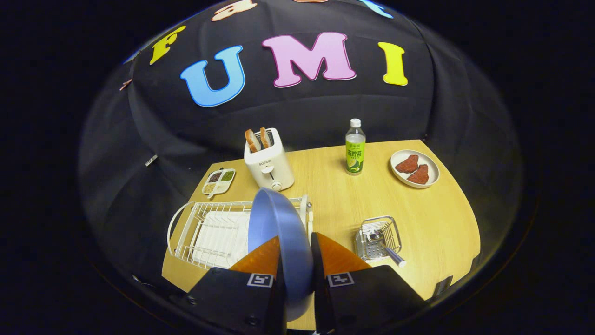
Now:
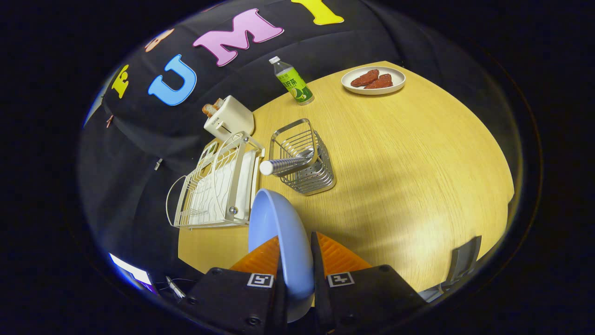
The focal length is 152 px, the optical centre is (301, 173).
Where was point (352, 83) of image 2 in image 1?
[397, 167]
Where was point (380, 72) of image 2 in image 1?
[420, 160]
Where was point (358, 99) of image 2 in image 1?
[401, 188]
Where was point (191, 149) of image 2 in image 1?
[192, 160]
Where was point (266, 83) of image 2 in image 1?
[312, 127]
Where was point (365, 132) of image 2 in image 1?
[405, 223]
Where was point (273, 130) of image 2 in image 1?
[317, 191]
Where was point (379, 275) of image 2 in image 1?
on the gripper
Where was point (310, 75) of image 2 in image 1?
hidden
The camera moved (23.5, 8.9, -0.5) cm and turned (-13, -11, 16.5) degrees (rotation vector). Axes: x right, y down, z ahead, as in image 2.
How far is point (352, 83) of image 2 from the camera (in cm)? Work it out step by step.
Same point in image 1: (397, 167)
Lens distortion: too large to triangulate
Estimated depth ≈ 37.0 cm
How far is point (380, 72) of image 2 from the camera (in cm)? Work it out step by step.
Same point in image 1: (420, 160)
Lens distortion: too large to triangulate
Estimated depth ≈ 34.4 cm
